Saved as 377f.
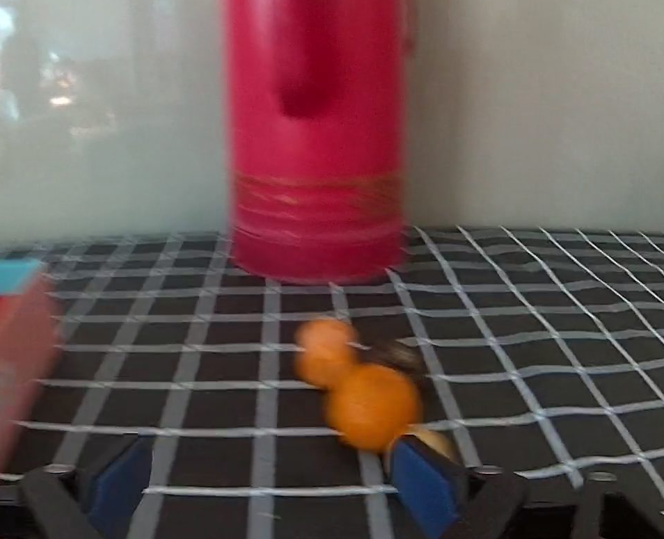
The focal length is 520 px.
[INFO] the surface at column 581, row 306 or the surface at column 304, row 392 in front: The surface at column 304, row 392
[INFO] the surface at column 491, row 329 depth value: 12.8 in
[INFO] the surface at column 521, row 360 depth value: 11.4 in
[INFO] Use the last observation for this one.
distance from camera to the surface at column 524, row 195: 20.9 in
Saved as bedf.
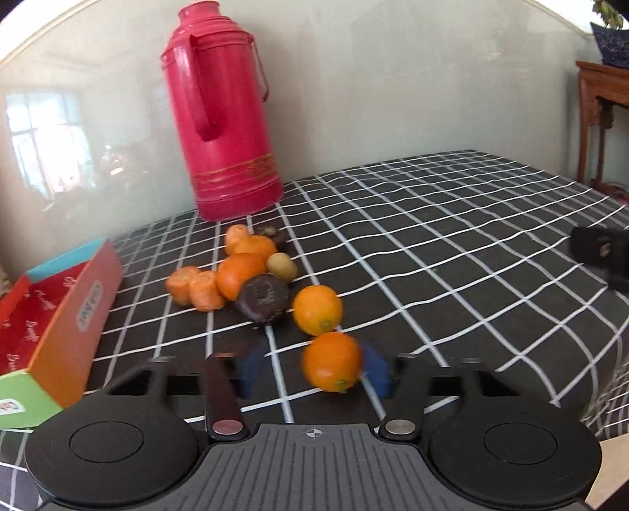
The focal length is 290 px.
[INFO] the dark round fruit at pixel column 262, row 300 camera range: 7.8 in
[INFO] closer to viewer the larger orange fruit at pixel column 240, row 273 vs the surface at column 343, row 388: The surface at column 343, row 388
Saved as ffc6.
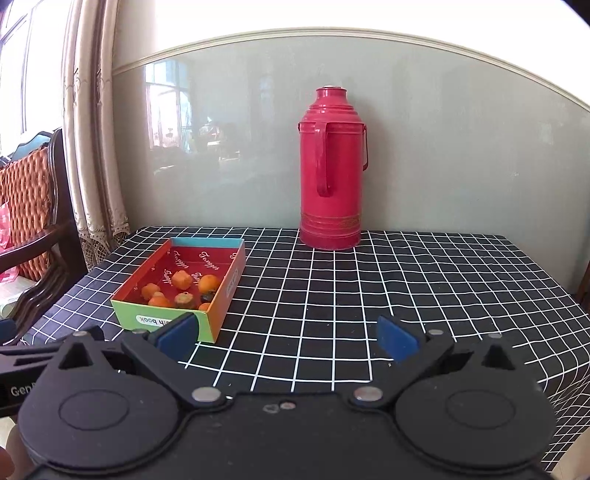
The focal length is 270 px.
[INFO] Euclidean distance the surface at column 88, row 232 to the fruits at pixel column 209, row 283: 21.0 in
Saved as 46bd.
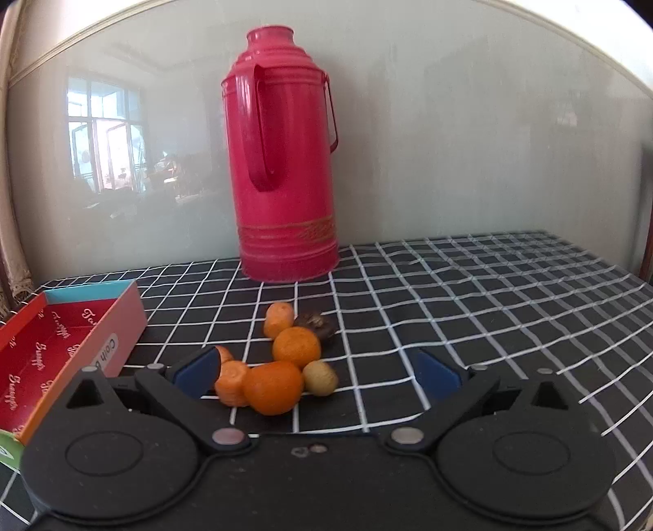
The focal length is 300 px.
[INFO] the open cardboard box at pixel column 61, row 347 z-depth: 10.2 in
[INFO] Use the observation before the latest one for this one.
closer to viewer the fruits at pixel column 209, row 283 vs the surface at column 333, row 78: The fruits at pixel column 209, row 283
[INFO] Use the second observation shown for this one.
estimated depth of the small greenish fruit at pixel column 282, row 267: 9.3 in
